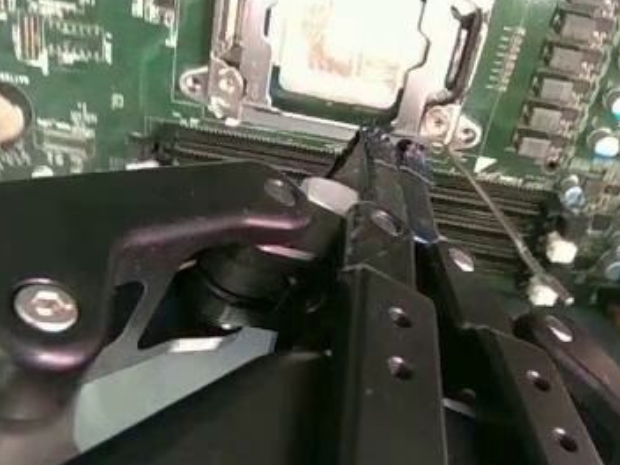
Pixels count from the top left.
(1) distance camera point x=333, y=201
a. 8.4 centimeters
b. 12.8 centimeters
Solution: b. 12.8 centimeters
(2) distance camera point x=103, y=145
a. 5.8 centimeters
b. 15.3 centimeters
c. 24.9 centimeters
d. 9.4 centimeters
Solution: c. 24.9 centimeters
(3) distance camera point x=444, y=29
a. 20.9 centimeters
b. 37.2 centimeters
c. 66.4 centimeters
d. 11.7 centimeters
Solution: a. 20.9 centimeters
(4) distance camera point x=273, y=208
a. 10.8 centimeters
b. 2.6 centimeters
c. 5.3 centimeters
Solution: a. 10.8 centimeters
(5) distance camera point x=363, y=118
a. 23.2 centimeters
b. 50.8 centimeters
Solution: a. 23.2 centimeters
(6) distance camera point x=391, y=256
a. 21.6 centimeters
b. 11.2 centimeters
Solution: b. 11.2 centimeters
